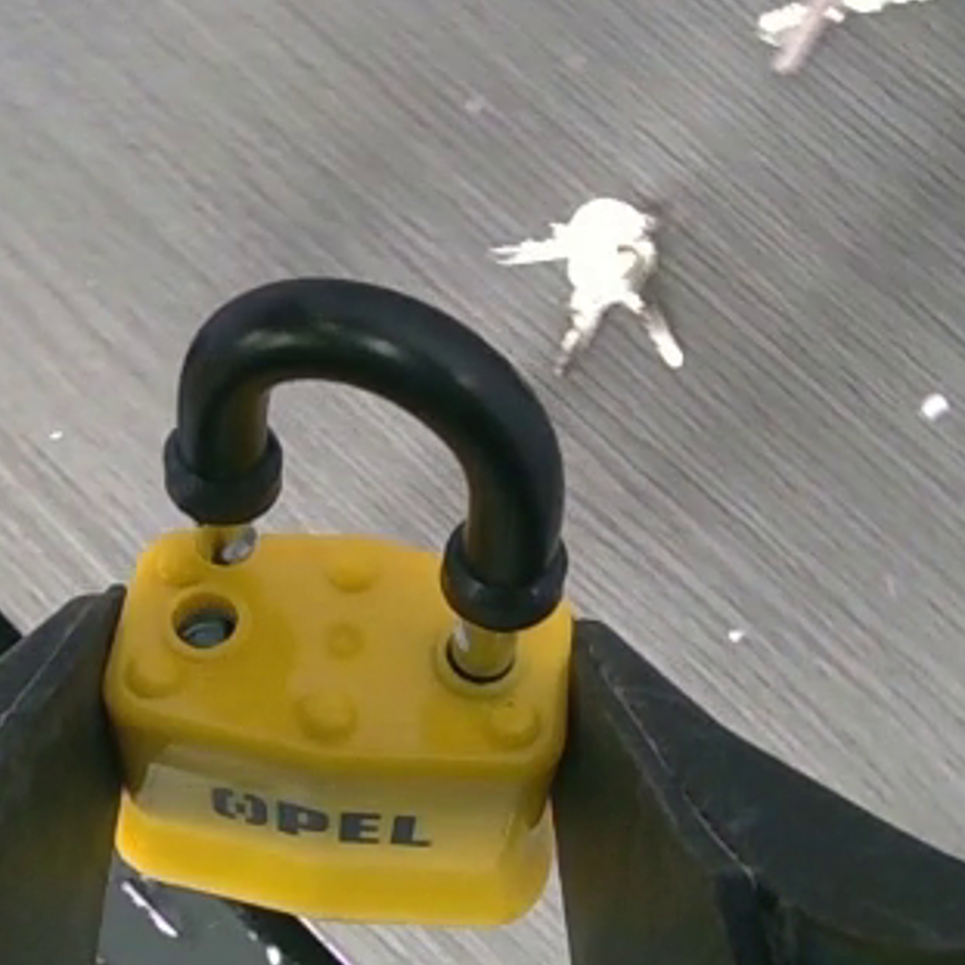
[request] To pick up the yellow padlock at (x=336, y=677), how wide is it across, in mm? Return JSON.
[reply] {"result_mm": 42}
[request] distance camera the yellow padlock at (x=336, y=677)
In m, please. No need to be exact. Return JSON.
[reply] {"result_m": 0.13}
